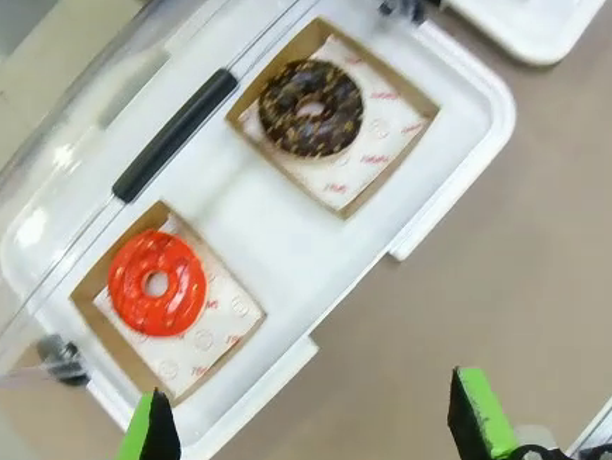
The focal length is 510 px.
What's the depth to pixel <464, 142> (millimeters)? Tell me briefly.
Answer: Pixel <464, 142> sits 437 mm from the camera.
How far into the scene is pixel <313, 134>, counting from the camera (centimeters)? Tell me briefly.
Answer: Pixel <313, 134> lies at roughly 42.8 cm from the camera.
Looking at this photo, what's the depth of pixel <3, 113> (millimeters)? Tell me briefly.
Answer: From where the picture was taken, pixel <3, 113> is about 1491 mm away.
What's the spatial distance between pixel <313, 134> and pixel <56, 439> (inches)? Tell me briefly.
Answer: Pixel <313, 134> and pixel <56, 439> are 15.5 in apart.
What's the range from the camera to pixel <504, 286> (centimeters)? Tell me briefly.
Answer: Looking through the camera, pixel <504, 286> is about 43.0 cm away.
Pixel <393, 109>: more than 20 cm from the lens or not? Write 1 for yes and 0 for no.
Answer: 1
